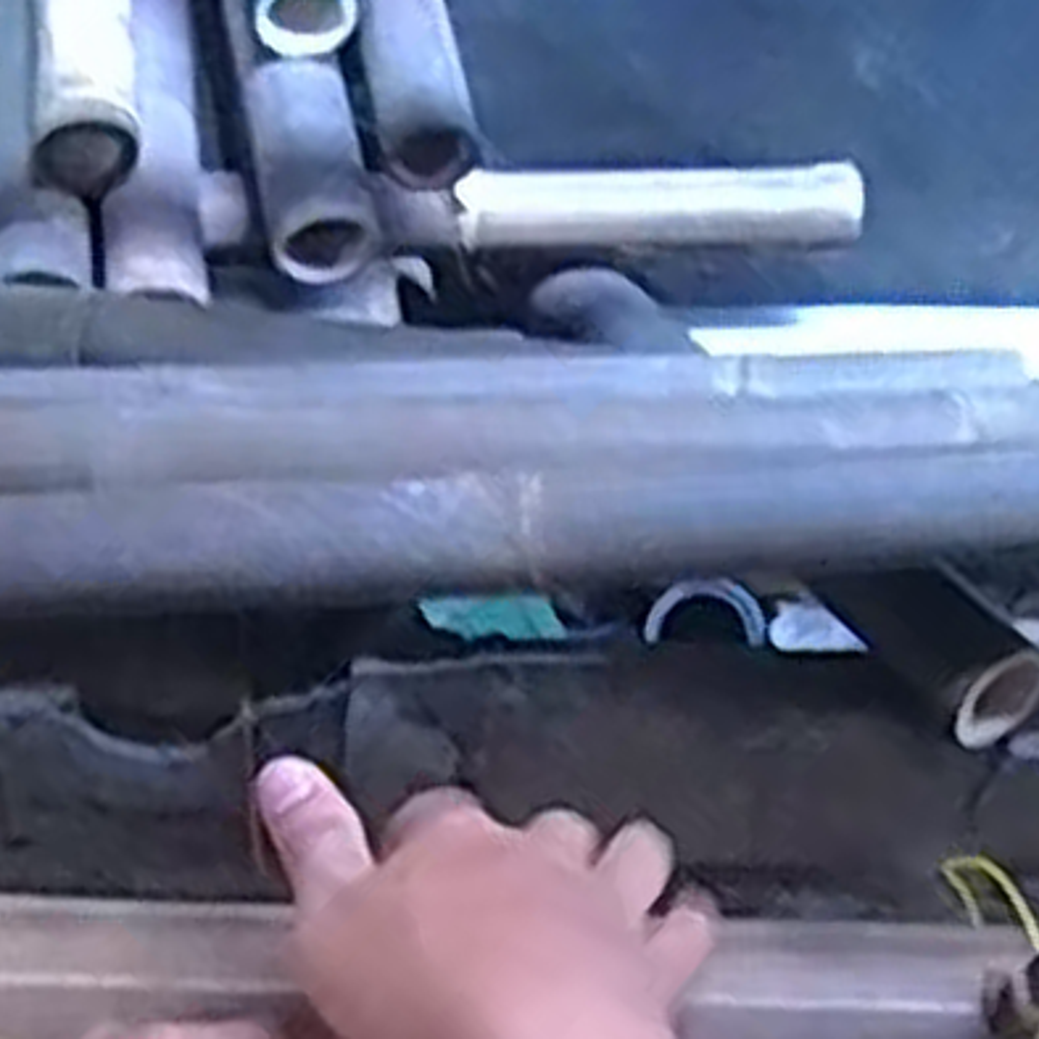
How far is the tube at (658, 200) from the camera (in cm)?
154.0
